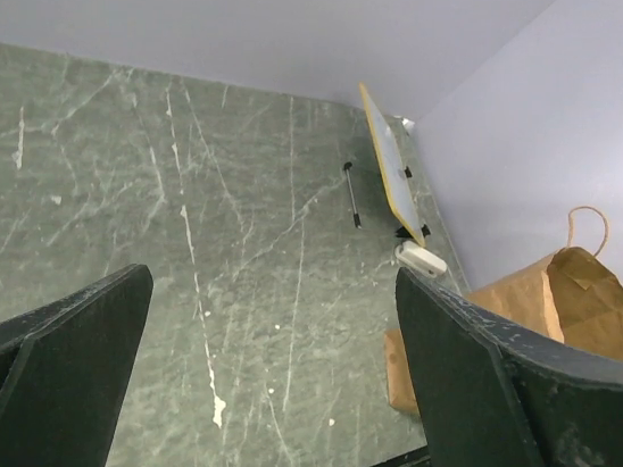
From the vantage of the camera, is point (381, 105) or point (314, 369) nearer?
point (314, 369)

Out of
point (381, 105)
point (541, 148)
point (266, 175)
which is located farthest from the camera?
point (381, 105)

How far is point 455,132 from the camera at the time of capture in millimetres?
1056

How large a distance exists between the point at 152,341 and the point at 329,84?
642mm

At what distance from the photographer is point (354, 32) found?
82.9cm

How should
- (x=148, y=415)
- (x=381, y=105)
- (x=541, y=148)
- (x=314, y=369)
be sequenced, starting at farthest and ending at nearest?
(x=381, y=105) > (x=541, y=148) > (x=314, y=369) > (x=148, y=415)

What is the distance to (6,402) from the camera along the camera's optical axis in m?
0.073

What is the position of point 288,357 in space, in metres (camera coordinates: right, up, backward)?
(-0.036, -0.186, -0.673)

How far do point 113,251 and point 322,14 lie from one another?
532 millimetres

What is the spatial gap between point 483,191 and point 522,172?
0.312 ft

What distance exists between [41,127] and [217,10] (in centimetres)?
33.0

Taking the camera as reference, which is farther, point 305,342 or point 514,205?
point 514,205

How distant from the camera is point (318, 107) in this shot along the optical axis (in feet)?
3.188

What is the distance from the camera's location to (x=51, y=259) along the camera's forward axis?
1.813ft

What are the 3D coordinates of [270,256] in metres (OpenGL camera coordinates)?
(-0.069, -0.037, -0.734)

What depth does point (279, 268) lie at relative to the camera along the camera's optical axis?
73.2cm

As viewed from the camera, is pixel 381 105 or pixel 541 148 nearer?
pixel 541 148

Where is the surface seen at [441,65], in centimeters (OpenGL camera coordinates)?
(28.5, 36.9, -97.7)

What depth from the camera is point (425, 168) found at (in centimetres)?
112.4

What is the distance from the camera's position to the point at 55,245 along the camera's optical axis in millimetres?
562

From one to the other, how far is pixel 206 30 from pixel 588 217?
754mm

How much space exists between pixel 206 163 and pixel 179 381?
0.357 metres

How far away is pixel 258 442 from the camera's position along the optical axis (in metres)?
0.596
